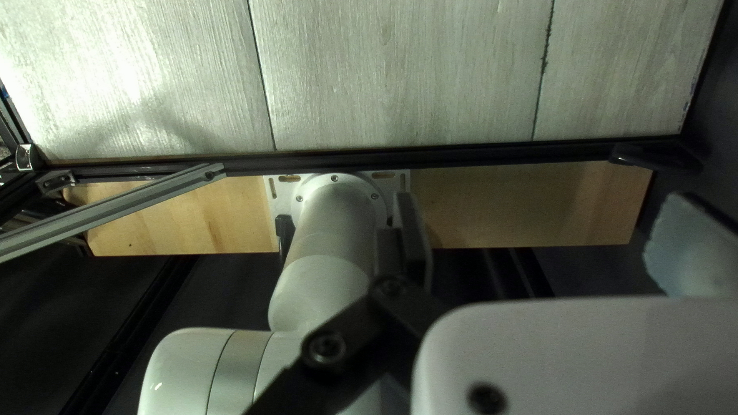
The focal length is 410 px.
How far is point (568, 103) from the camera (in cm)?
45.1
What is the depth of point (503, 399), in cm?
6.7
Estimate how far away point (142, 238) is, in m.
0.60
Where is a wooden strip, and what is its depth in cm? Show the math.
Location: (626, 43)
Opposite edges: (545, 70), (699, 70)
Size in pixels = 699 − 545 = 154 px
Physical size ≈ 15.6 cm
Distance from the camera = focal length × physical size / size in pixels = 410 × 15.6 / 154 = 41.5 cm
